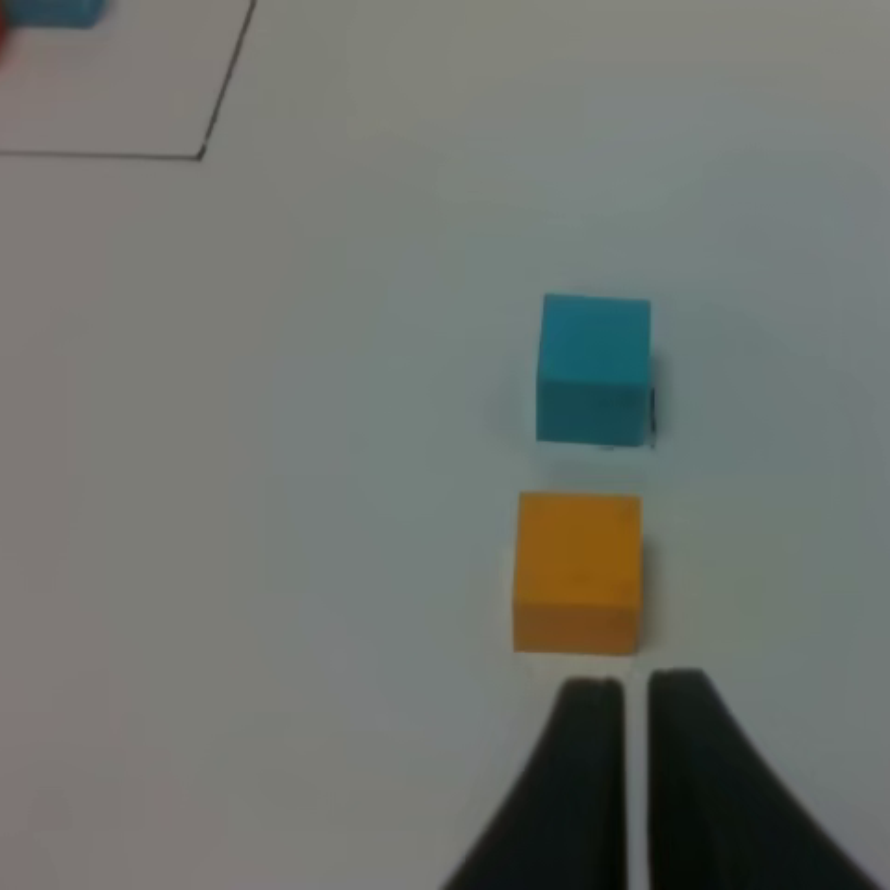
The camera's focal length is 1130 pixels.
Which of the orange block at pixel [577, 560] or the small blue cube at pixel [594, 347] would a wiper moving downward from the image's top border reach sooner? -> The small blue cube
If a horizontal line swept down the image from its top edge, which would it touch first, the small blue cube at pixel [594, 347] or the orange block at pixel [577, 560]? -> The small blue cube
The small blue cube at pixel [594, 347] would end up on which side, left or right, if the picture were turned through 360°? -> Right
